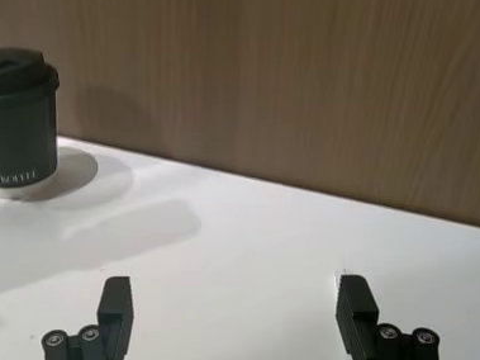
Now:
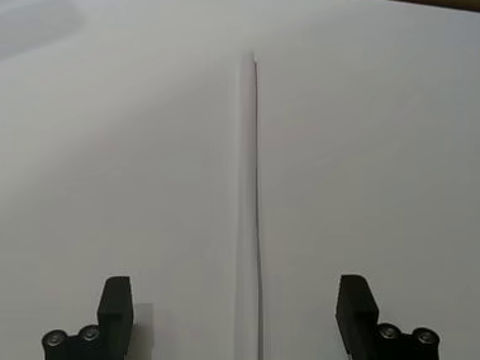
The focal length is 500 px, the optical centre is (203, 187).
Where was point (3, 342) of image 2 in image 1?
out of view
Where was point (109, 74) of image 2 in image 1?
[227, 271]
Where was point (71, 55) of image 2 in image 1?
[194, 251]
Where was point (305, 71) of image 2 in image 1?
[389, 279]
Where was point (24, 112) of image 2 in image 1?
[163, 301]
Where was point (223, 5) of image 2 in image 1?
[311, 214]
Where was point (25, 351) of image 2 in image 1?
out of view
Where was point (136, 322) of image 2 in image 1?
out of view
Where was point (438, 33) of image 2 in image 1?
out of view
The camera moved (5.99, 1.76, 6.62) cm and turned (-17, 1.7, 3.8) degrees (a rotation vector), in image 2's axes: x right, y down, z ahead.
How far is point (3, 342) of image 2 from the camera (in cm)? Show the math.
Match in image 1: out of view, so can't triangulate
Depth by eye ≈ 17.6 cm
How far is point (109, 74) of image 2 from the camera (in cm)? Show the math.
Match in image 1: (227, 271)
Lens distortion: small
With the camera's turn undone = (227, 271) rotated by (17, -1.7, -3.8) degrees = (213, 120)
Shift in x = 213 − 109 = 104 px
Pixels from centre = 213 − 203 = 10 px
Depth = (focal length × move right − pixels from centre × move ahead) / shift = (500 × 5.99 − 10 × 6.62) / 104 = (2995 − 66.2) / 104 = 2928.8 / 104 = 28.2 cm
